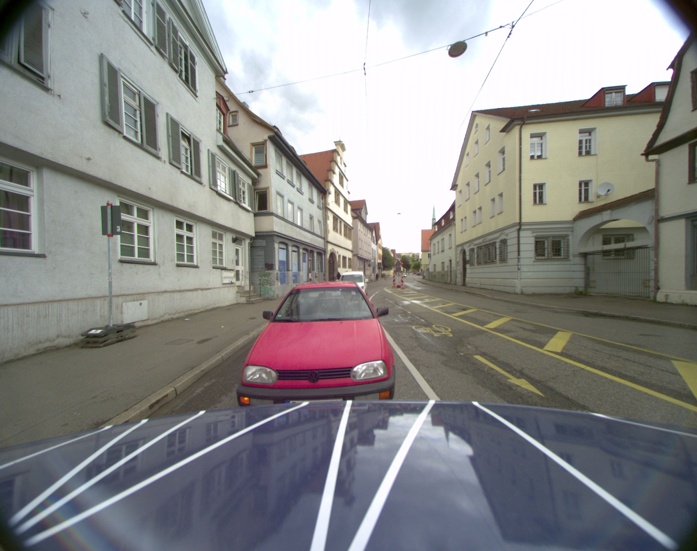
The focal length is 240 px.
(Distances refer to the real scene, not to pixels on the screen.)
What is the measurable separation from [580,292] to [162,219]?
20986mm

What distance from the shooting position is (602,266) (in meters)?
14.9

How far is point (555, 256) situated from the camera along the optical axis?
16697 mm

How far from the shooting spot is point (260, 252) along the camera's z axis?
47.2ft

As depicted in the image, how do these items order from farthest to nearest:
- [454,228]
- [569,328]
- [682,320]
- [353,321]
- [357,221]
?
[357,221]
[454,228]
[682,320]
[569,328]
[353,321]

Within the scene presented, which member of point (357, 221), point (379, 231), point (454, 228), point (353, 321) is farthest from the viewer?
point (379, 231)

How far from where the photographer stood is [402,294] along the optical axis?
61.8ft

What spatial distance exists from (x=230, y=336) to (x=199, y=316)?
12.2ft

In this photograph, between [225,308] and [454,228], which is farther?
[454,228]

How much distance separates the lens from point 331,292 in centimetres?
410

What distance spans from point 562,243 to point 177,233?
2056 centimetres

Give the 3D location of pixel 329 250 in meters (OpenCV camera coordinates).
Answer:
(-2.09, -2.73, 24.43)

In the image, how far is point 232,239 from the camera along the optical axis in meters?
11.8

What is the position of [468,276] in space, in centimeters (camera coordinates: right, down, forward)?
(1167, -13, 2421)

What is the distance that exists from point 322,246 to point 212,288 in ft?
45.4

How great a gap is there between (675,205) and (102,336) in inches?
764

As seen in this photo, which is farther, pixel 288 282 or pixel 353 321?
pixel 288 282

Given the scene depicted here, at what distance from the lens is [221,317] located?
907 centimetres

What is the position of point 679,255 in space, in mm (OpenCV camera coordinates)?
(13232, -911, 9825)

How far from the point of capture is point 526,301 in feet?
43.7

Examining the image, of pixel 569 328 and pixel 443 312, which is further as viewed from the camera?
pixel 443 312

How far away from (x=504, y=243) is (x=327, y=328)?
722 inches

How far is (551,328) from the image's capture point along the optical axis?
7.18m
